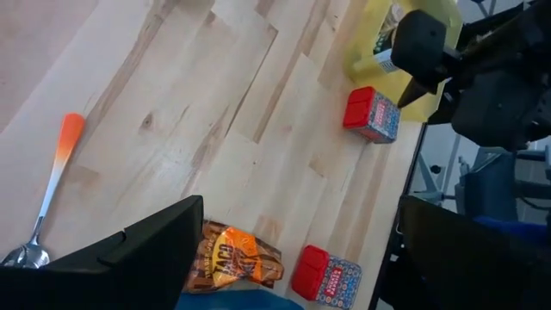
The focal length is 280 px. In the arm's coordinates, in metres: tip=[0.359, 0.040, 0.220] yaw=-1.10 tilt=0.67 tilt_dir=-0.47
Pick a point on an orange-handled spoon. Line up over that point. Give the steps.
Orange-handled spoon: at (29, 257)
Spot straight below the gripper: (173, 179)
Offset right in the image ≈ -0.118 m
Offset up in the image ≈ -0.060 m
Image right, in the arm's axes = (cos(yaw), sin(yaw)) = (cos(-1.10), sin(-1.10)) = (0.454, -0.891)
Image up, in the arm's axes = (-sin(yaw), cos(yaw)) = (0.891, 0.454)
Move = offset right × image right + offset up × image up = -0.118 × (0.454, -0.891) + (-0.060) × (0.891, 0.454) = (-0.107, 0.078) m
New position = tip + move = (0.359, 0.040) + (-0.107, 0.078) = (0.252, 0.118) m
Length of the move = √((-0.107)² + 0.078²) = 0.132 m
Already lined up (within 0.02 m)? 0.132 ≥ 0.02, so no
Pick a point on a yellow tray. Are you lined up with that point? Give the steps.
Yellow tray: at (364, 70)
Spot straight below the gripper: (173, 179)
Offset right in the image ≈ 0.271 m
Offset up in the image ≈ 0.162 m
Image right, in the arm's axes = (cos(yaw), sin(yaw)) = (cos(-1.10), sin(-1.10)) = (0.454, -0.891)
Image up, in the arm's axes = (-sin(yaw), cos(yaw)) = (0.891, 0.454)
Move = offset right × image right + offset up × image up = 0.271 × (0.454, -0.891) + 0.162 × (0.891, 0.454) = (0.267, -0.168) m
New position = tip + move = (0.359, 0.040) + (0.267, -0.168) = (0.626, -0.128) m
Length of the move = √(0.267² + (-0.168)²) = 0.315 m
Lined up (within 0.02 m)? 0.315 ≥ 0.02, so no
